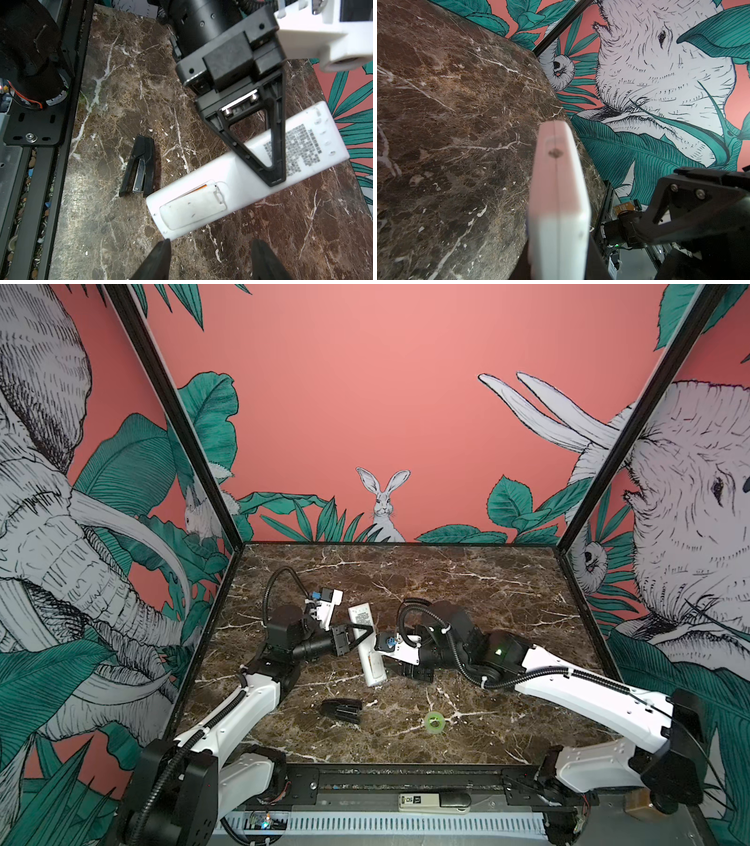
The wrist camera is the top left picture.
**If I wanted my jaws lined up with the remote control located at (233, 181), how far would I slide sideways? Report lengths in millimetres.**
Right: 23 millimetres.

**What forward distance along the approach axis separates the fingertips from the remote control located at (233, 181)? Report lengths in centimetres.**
6.0 centimetres.

